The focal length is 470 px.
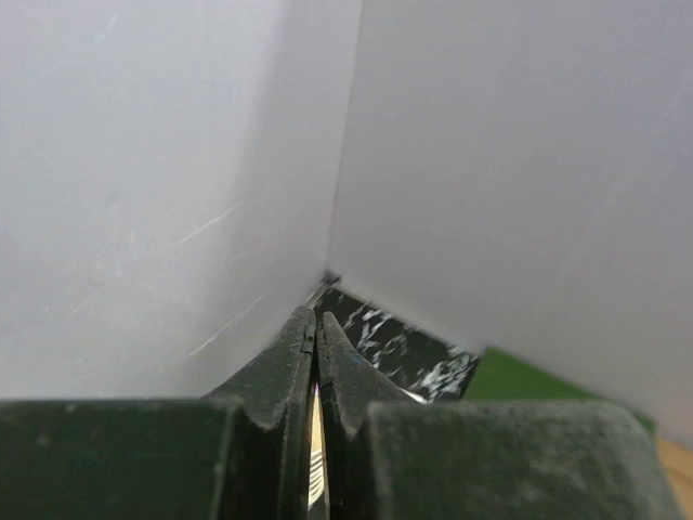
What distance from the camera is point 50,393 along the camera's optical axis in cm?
39.3

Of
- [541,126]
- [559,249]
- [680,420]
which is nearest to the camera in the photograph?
[541,126]

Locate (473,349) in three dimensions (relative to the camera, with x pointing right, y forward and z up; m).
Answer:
(0.223, 0.835, -0.157)

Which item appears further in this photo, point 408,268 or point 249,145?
point 408,268

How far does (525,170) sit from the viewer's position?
64.3 centimetres

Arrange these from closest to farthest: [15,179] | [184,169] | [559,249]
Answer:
[15,179]
[184,169]
[559,249]

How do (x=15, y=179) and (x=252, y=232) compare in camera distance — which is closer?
(x=15, y=179)

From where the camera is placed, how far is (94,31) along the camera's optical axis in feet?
0.951

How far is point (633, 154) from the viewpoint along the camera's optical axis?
573 mm

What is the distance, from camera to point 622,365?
28.65 inches

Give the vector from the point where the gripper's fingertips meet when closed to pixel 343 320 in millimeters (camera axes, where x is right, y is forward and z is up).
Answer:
(4, 704, -90)

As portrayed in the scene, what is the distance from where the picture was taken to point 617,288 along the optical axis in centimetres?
66.8

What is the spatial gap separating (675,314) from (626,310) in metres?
0.056

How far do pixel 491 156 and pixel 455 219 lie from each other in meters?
0.116

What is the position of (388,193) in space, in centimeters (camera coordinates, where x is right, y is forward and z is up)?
(6.6, 76.8, 10.8)

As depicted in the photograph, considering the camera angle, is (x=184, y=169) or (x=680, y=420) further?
(x=680, y=420)

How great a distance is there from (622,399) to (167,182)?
2.459 feet

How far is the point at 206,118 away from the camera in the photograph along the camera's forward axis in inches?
16.66

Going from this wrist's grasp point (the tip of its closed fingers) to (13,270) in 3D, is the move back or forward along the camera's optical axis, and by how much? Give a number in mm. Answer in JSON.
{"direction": "forward", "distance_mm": 161}

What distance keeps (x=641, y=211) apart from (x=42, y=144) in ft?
2.114

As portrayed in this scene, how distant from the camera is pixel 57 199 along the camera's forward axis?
318 mm

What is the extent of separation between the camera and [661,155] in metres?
0.560

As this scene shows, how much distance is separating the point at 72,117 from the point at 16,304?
0.141 m

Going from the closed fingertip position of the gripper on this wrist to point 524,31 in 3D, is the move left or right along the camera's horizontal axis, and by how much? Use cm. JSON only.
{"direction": "right", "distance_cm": 21.8}

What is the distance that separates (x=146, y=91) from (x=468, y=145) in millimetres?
451

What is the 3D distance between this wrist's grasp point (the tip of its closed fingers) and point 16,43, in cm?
24.6

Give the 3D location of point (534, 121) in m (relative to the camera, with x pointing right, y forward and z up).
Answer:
(0.238, 0.606, 0.175)
